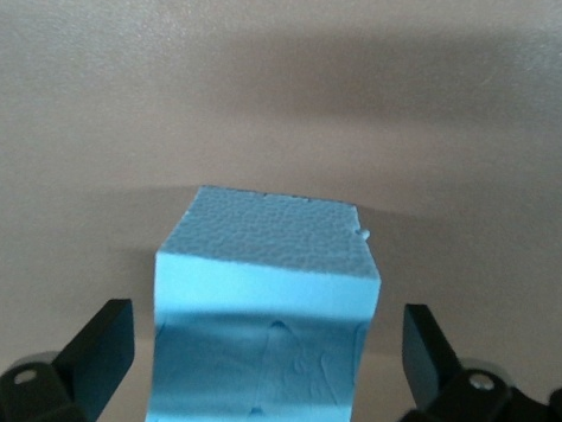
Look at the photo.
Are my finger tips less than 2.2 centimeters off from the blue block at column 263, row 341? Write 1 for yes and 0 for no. 0
